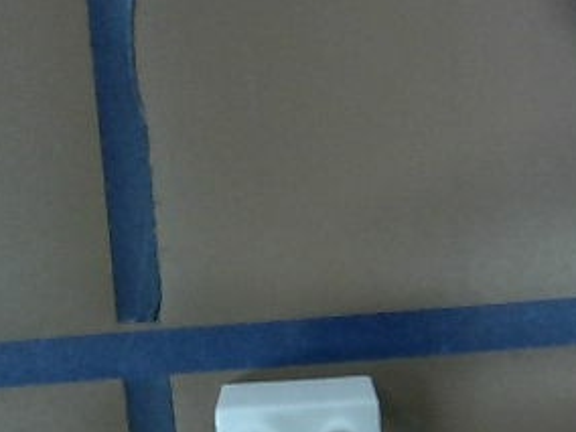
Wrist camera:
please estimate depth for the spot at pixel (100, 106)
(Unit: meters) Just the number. 0.20
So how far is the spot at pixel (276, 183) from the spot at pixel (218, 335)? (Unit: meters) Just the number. 0.03
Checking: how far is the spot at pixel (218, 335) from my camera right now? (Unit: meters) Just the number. 0.20
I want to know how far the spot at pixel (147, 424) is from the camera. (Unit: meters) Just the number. 0.20
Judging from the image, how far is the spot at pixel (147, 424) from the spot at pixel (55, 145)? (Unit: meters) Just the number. 0.06
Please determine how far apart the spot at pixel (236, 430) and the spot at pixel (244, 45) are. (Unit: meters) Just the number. 0.08
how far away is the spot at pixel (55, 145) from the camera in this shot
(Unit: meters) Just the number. 0.20
